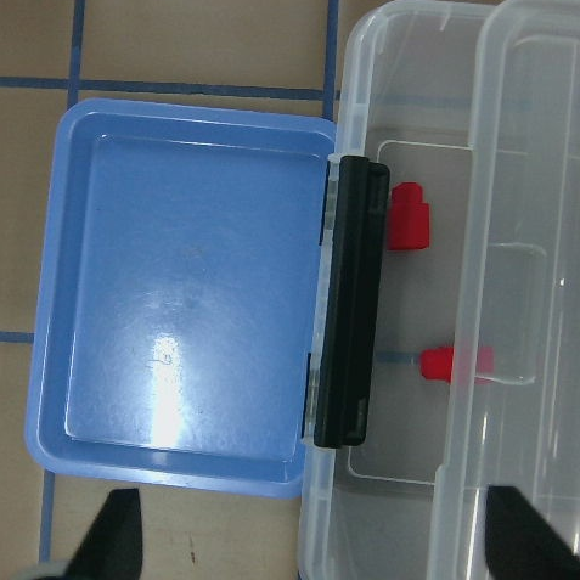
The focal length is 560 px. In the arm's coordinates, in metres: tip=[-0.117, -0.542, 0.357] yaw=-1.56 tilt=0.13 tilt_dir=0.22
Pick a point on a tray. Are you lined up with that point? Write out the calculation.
Tray: at (186, 311)
Spot straight below the gripper: (297, 361)
Gap right in the image ≈ -0.102 m
Gap up in the image ≈ 0.047 m
Image right, in the arm's axes = (cos(yaw), sin(yaw)) = (cos(-1.56), sin(-1.56)) = (0.011, -1.000)
Image up, in the arm's axes = (-sin(yaw), cos(yaw)) = (1.000, 0.011)
Move = gap right × image right + gap up × image up = -0.102 × (0.011, -1.000) + 0.047 × (1.000, 0.011) = (0.046, 0.103) m
Target = tip + move = (-0.117, -0.542) + (0.046, 0.103) = (-0.071, -0.439) m
Length of the move = √(0.046² + 0.103²) = 0.113 m
Lined up (within 0.02 m)? 0.113 ≥ 0.02, so no
